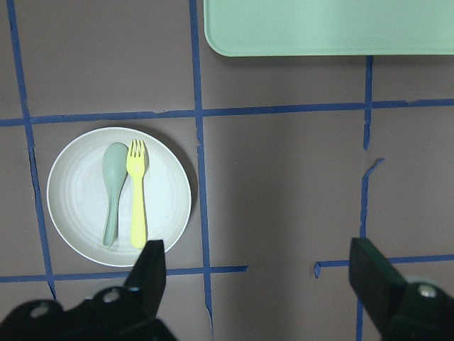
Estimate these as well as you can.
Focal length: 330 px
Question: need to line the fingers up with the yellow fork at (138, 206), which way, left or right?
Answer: left

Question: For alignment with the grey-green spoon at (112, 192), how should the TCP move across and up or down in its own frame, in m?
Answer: left: 0.192 m and down: 0.060 m

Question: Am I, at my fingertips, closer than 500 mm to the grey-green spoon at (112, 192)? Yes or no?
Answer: yes

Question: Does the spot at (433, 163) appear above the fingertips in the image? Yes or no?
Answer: yes

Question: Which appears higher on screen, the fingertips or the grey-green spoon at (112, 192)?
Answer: the grey-green spoon at (112, 192)

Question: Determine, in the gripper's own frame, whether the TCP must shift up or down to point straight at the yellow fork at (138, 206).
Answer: down

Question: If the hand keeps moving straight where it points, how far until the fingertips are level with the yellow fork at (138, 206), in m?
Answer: 0.309 m

